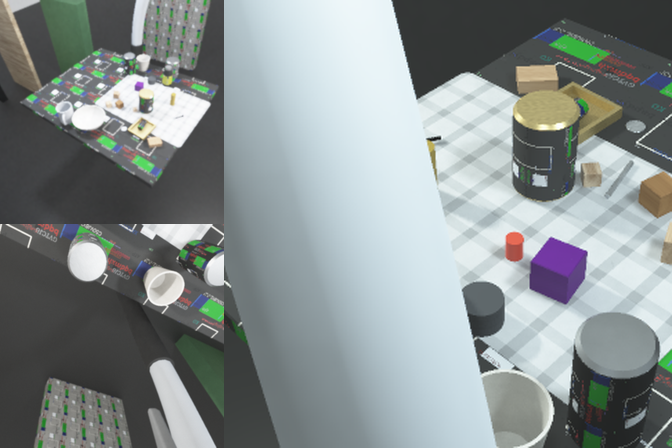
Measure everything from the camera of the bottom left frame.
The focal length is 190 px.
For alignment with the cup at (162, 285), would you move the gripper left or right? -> Right, judging by the image.
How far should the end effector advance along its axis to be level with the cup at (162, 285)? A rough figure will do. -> Close to 39 cm.
